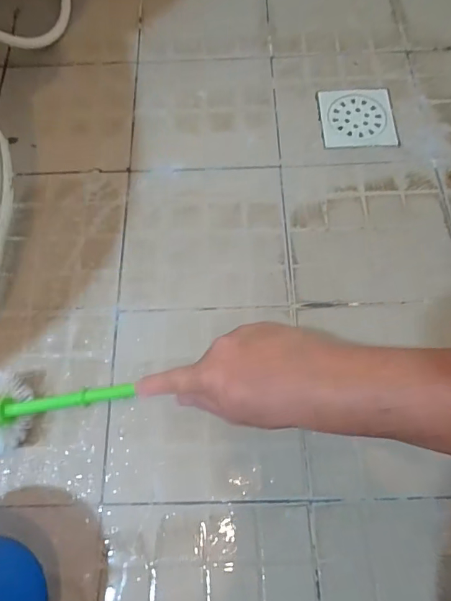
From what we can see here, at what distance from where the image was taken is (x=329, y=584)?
38.8 cm

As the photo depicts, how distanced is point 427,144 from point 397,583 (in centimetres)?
51.9

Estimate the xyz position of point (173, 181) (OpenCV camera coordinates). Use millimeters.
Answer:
(-68, -155, 563)

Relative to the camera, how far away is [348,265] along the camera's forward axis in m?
0.512

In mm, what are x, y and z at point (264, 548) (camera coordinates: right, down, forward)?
(36, 229, 399)

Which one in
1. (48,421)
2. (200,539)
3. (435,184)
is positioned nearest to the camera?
(200,539)

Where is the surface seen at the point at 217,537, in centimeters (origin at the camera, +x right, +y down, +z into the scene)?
(-0.7, 22.2, 40.5)

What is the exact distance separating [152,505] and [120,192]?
1.230 feet

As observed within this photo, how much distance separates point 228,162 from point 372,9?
0.375m

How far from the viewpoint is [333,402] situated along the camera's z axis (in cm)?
28.5

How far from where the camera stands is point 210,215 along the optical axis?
53.8cm

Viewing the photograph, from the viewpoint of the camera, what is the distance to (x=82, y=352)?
0.478 metres

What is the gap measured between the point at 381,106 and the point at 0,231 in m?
0.538

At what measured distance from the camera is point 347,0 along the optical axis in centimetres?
69.2

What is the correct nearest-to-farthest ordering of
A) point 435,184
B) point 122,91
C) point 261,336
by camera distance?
point 261,336 < point 435,184 < point 122,91

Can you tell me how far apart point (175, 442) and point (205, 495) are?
0.058 metres

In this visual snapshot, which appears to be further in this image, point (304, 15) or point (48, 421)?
point (304, 15)

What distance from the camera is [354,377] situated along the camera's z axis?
0.280 m

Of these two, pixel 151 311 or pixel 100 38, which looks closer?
pixel 151 311

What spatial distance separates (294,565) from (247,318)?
0.800 ft

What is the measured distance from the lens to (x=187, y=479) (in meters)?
0.425

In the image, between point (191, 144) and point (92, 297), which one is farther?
point (191, 144)

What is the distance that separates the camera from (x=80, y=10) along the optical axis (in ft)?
2.263
